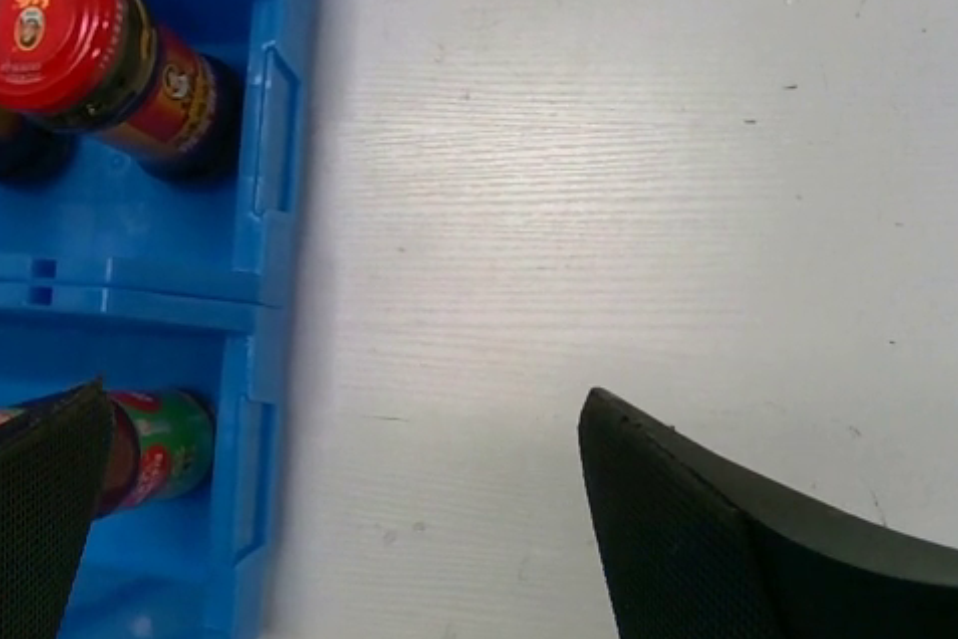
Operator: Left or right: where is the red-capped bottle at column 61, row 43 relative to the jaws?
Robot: left
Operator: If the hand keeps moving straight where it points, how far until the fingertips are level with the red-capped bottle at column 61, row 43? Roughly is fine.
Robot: 17 cm
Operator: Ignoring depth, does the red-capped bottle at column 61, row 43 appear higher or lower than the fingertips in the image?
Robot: higher
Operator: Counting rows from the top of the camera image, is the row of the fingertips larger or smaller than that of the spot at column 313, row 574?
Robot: smaller
